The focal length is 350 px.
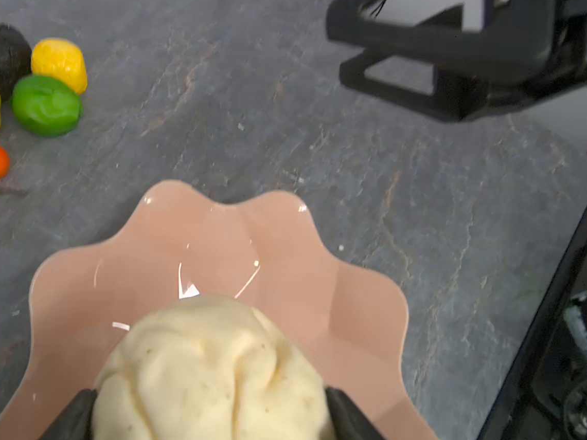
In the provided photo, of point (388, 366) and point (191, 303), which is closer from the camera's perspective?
point (191, 303)

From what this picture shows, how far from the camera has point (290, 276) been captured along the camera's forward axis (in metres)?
0.280

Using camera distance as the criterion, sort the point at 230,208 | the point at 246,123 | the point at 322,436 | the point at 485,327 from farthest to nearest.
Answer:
the point at 246,123, the point at 485,327, the point at 230,208, the point at 322,436

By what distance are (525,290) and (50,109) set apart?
0.479 metres

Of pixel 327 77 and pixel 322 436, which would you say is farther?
pixel 327 77

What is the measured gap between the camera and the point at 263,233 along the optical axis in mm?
275

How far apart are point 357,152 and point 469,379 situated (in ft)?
0.741

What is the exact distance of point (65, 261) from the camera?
191 mm

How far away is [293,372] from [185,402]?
1.09 inches

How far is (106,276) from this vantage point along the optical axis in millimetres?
216

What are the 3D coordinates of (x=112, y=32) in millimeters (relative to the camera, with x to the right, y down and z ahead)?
(-235, -230, 401)

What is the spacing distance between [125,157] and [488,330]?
36.8 cm

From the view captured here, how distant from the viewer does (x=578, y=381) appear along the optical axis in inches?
13.28

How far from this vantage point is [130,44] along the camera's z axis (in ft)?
1.316

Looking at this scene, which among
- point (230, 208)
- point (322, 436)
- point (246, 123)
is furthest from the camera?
point (246, 123)

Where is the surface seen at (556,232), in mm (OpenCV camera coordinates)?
(271, 11, 447)

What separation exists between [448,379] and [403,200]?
0.164 m

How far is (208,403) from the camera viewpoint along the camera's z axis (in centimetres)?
7.4

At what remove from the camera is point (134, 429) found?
2.71 inches

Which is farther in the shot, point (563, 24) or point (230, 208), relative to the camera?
point (230, 208)

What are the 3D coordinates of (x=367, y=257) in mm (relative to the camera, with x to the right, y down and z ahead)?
(64, 33, 352)

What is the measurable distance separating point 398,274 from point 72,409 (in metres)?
0.315

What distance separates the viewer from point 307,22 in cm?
53.3
